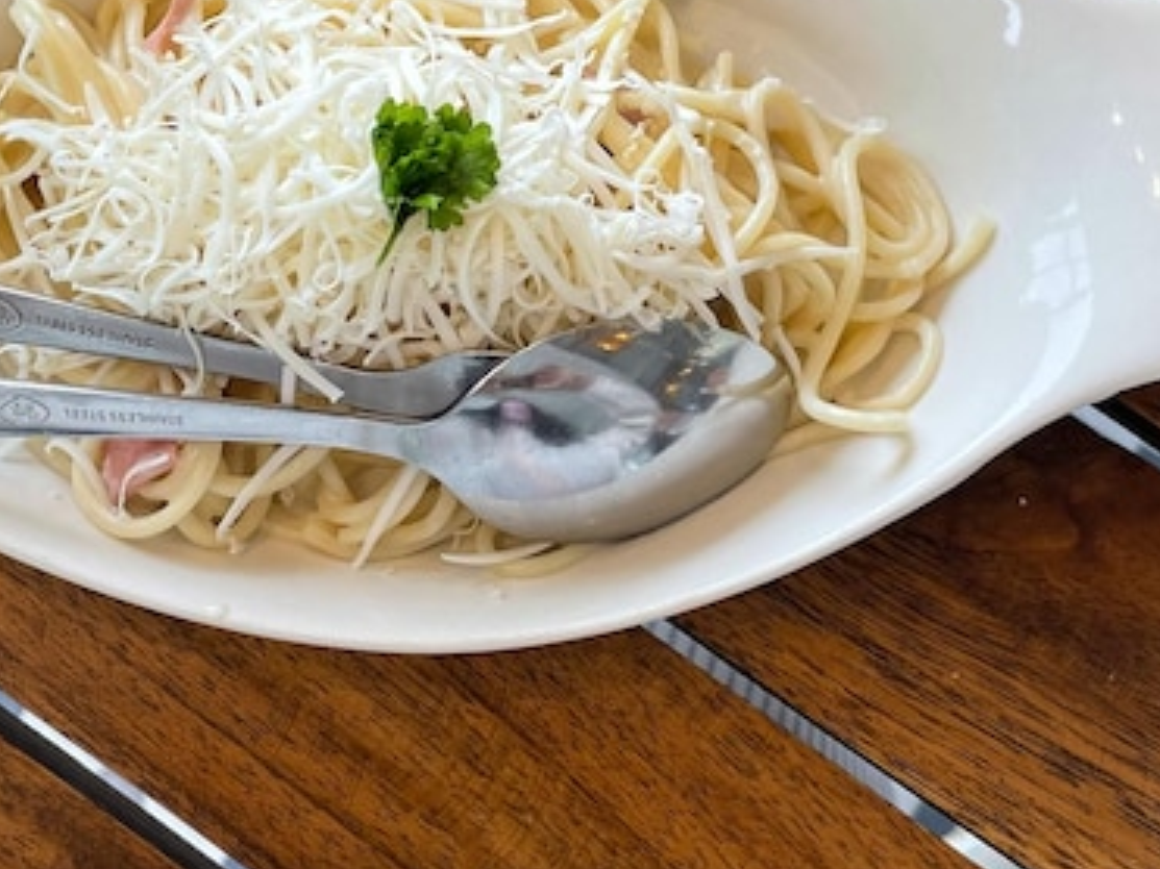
1. Say the depth of the white oval dish at [805, 7]. Report lengths in millimetres.
506mm
2. Planning a pinch grasp: is the green parsley garnish at [433, 164] narrower than the 30mm finger gap?
yep
3. If I'm looking through this camera, how far away is the grated cheese pile at [307, 182] in millimetres?
479mm
